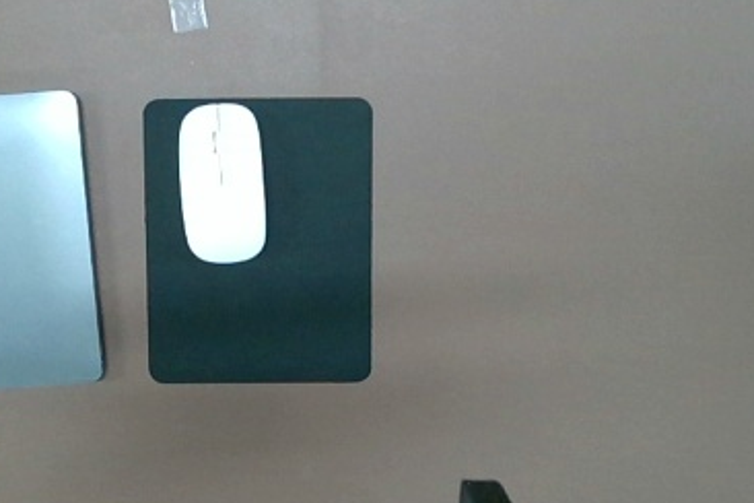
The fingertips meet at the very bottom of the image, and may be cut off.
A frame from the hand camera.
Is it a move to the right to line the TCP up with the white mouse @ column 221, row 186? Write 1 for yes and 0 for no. 0
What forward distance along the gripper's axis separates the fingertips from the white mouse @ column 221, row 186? 400 millimeters.
